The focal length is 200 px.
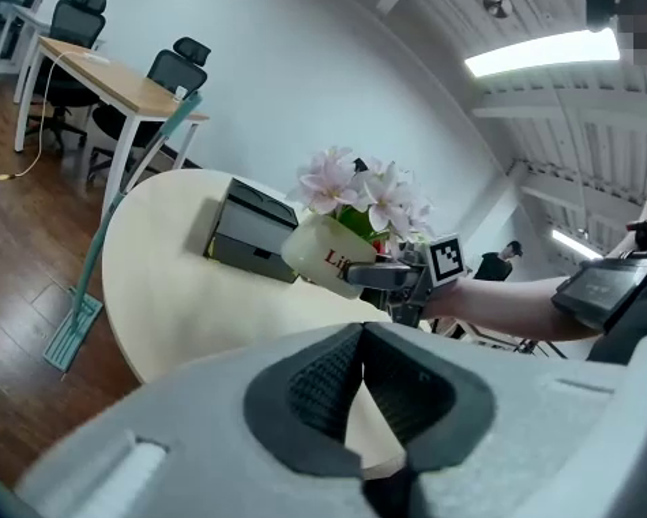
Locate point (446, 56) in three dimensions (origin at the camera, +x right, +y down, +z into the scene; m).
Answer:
(1.336, -2.354, 1.426)

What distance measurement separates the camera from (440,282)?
0.253 metres

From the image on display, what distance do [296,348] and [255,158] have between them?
2.410 metres

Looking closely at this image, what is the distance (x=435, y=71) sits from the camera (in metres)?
1.553

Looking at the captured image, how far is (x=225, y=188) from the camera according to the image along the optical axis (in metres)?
0.622

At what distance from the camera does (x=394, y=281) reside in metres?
0.247

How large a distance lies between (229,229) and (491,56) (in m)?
1.981

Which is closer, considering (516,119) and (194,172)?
(194,172)

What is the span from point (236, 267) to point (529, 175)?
3948 millimetres

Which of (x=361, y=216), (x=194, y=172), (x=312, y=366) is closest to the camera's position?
(x=312, y=366)

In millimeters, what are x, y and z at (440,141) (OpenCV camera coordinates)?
(1442, -1476, 2045)

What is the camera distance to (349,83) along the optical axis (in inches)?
67.50

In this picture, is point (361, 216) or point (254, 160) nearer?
point (361, 216)

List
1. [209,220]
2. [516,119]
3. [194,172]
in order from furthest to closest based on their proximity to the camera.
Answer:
1. [516,119]
2. [194,172]
3. [209,220]

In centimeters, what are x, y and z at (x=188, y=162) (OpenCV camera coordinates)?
(-157.2, -101.9, 204.7)

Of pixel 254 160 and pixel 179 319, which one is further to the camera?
pixel 254 160

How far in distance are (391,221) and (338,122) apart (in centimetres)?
224.8

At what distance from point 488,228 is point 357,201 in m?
3.346

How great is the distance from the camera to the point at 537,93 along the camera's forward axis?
0.935 metres

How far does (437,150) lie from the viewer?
2.114 m

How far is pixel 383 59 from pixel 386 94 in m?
0.414

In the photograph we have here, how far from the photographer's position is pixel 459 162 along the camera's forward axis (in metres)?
2.192

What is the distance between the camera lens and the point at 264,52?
1.501m
